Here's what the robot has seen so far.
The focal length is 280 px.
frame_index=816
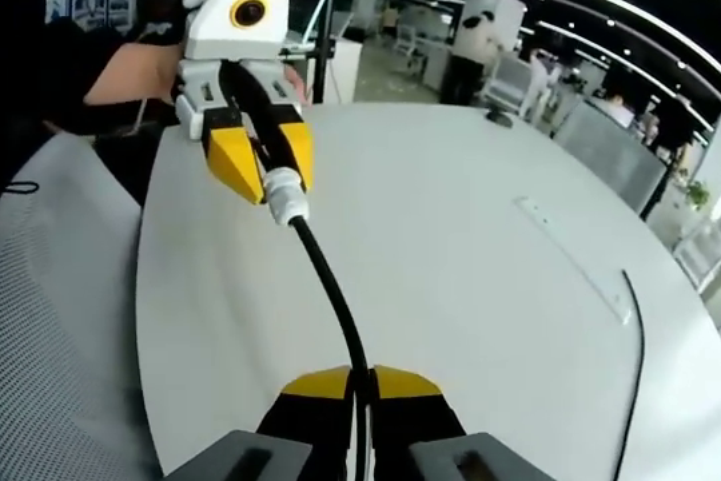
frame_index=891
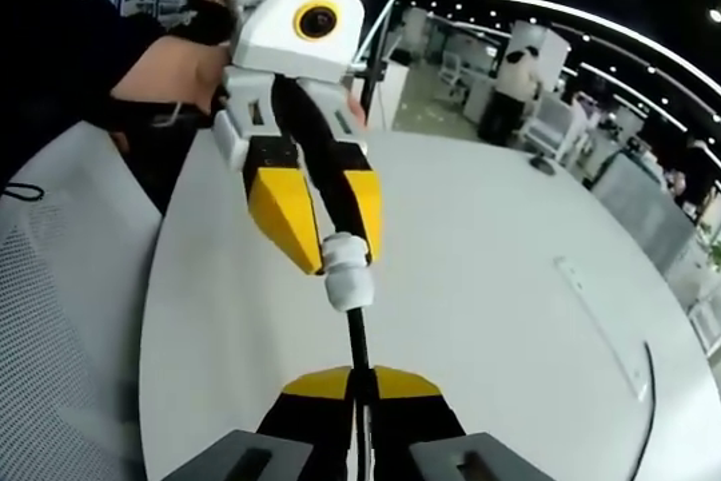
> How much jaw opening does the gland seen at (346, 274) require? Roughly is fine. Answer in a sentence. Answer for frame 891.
It's about 2 cm across.
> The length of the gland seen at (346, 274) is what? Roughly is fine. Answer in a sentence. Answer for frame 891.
It comes to about 3 cm.
